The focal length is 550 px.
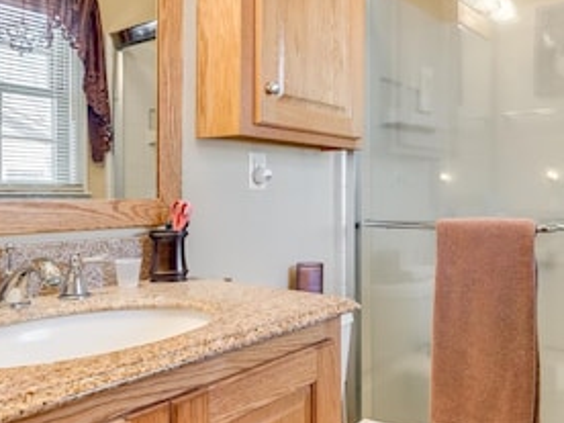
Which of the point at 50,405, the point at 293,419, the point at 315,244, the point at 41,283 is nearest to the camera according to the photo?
the point at 50,405

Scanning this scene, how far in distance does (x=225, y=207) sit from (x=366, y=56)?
83 cm

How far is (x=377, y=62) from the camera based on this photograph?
6.35 feet

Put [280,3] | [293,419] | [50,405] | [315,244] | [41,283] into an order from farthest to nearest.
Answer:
[315,244] → [280,3] → [41,283] → [293,419] → [50,405]

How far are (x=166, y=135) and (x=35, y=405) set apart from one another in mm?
807

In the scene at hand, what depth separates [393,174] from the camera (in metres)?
1.93

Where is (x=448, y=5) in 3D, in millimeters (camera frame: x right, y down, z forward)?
(592, -730, 1838)

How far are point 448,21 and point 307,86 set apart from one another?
761 mm

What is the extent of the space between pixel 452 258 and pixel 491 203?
27 centimetres

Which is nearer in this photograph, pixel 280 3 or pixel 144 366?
pixel 144 366

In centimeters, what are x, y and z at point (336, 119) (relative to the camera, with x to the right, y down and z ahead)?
(16, -26, 151)

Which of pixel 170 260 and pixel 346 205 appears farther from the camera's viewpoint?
pixel 346 205

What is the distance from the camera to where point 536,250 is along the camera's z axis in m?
1.55

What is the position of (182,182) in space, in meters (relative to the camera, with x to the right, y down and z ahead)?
(-0.23, -0.07, 1.36)

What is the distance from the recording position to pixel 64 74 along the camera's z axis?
116 cm

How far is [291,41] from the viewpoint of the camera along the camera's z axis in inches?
53.9

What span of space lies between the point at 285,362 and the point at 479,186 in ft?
3.66

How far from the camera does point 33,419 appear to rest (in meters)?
0.61

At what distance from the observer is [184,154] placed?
4.46ft

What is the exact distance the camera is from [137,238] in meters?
1.27

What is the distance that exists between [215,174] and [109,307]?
49 centimetres

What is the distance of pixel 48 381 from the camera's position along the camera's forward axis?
2.08 feet
